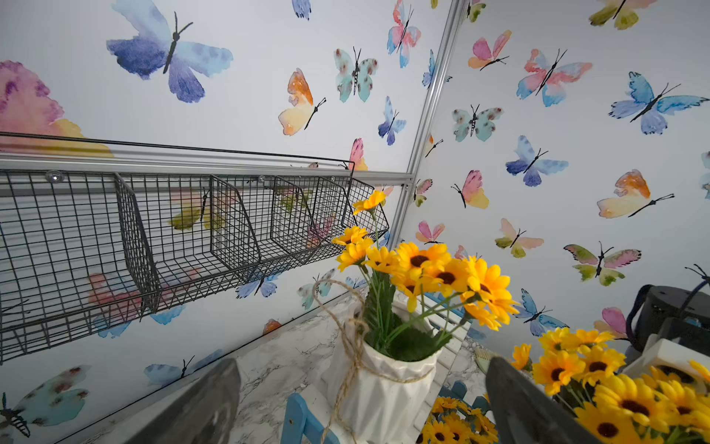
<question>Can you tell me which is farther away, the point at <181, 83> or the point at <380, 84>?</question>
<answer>point at <380, 84></answer>
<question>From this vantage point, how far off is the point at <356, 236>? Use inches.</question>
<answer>9.0</answer>
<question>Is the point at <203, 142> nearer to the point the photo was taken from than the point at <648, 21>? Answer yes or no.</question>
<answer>yes</answer>
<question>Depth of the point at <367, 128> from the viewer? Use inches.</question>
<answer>26.4</answer>
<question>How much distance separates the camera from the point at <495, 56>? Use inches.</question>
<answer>29.1</answer>
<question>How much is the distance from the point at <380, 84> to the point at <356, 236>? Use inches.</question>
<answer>21.9</answer>
